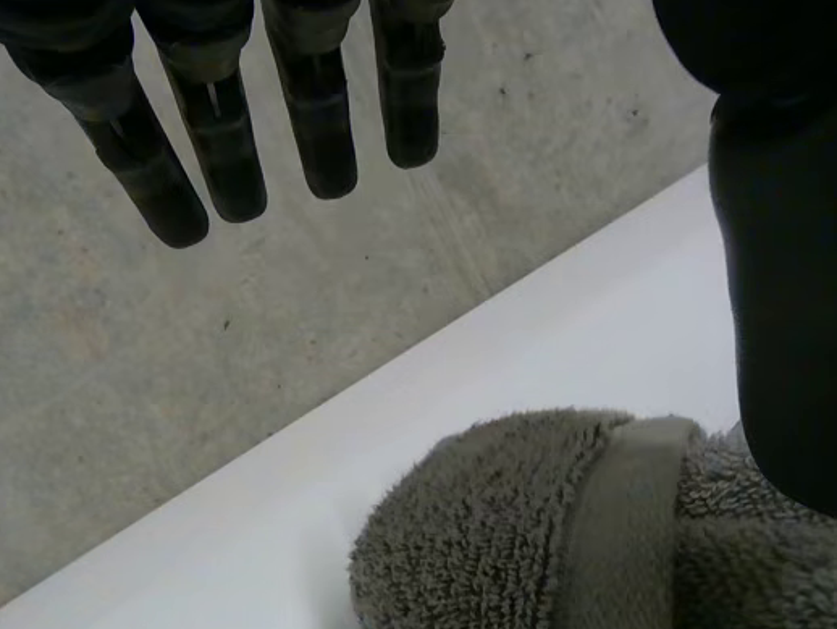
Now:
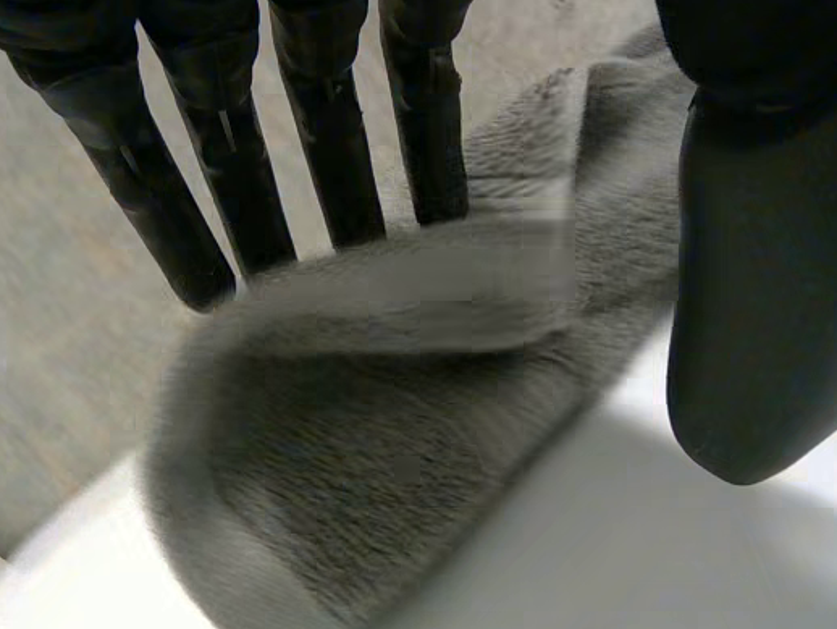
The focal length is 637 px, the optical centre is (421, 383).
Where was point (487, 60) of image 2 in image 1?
[540, 168]
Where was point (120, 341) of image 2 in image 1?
[80, 435]
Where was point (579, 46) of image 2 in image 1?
[644, 162]
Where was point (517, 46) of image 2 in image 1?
[576, 156]
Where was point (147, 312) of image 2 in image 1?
[116, 406]
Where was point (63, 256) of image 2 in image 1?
[29, 333]
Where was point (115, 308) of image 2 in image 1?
[80, 397]
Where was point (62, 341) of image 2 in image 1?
[12, 429]
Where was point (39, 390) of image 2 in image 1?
out of view
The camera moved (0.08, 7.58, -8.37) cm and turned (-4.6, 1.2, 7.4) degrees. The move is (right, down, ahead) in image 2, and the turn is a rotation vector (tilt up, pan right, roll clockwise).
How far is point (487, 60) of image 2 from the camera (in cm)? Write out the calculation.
In image 1: (540, 168)
Lens distortion: small
Corrected for the turn = (540, 168) rotated by (4.6, -1.2, -7.4) degrees = (497, 97)
Disparity in y = 97 - 60 = 37 px
Pixels from centre = 97 - 383 = -286 px
Depth = (focal length * move down - pixels from centre * move ahead) / disparity = (637 * 7.58 - (-286) * (-8.37)) / 37 = (4828.46 - 2393.82) / 37 = 2434.64 / 37 = 65.8 cm
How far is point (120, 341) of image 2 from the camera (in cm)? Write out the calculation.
In image 1: (80, 435)
Lens distortion: small
Corrected for the turn = (80, 435) rotated by (4.6, -1.2, -7.4) degrees = (71, 429)
Disparity in y = 429 - 341 = 88 px
Pixels from centre = 429 - 383 = 46 px
Depth = (focal length * move down - pixels from centre * move ahead) / disparity = (637 * 7.58 - 46 * (-8.37)) / 88 = (4828.46 - (-385.02)) / 88 = 5213.48 / 88 = 59.2 cm
